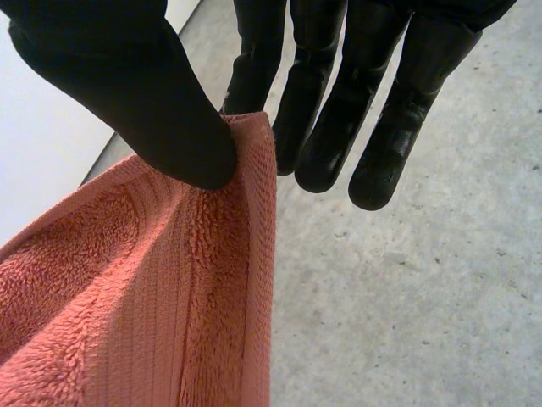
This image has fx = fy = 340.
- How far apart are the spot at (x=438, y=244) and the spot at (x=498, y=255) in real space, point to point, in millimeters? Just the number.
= 102
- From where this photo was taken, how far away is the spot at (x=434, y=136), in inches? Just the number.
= 29
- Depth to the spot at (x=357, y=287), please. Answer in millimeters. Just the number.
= 664
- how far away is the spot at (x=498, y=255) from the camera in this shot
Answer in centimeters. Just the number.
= 61
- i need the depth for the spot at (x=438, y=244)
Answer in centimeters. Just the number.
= 65
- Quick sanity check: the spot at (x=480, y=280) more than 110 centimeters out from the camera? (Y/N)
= N
